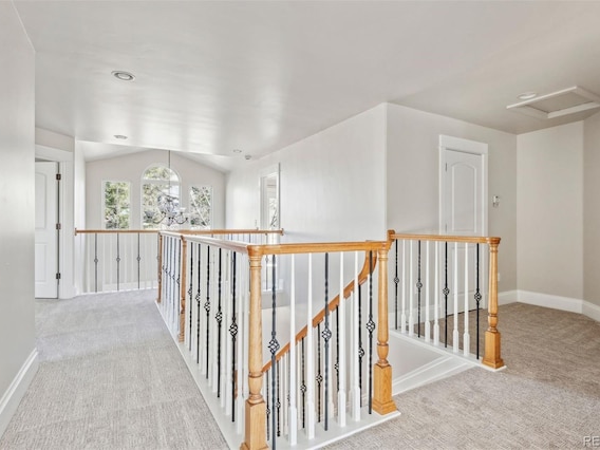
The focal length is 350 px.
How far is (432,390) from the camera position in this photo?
230 centimetres

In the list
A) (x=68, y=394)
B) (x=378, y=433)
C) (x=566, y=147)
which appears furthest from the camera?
(x=566, y=147)

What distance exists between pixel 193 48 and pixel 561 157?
4.45 metres

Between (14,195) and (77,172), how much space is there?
425cm

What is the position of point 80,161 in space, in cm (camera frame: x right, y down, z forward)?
(-402, -118, 655)

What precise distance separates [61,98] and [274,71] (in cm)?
226

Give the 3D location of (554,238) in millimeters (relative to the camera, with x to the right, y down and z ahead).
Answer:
(3283, 170, 4354)

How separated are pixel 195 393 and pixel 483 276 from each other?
3.62 metres

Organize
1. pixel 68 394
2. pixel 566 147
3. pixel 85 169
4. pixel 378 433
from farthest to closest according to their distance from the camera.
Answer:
pixel 85 169
pixel 566 147
pixel 68 394
pixel 378 433

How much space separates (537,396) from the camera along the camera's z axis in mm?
2153

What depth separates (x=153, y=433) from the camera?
1.85m

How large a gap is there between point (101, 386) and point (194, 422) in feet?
2.83

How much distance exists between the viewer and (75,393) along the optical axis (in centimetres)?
229

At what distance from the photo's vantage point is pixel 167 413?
203 centimetres

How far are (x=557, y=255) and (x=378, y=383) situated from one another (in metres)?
3.69

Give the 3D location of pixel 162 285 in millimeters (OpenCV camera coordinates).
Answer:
(-1737, 768, 4469)

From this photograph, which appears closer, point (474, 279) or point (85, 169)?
point (474, 279)

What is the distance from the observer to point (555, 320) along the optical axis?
12.5 feet

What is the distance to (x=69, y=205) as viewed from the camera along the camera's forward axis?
5067 millimetres

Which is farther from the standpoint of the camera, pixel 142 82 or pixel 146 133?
pixel 146 133

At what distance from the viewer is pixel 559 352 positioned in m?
2.88

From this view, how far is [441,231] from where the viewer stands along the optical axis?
157 inches

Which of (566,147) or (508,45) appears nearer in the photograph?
(508,45)
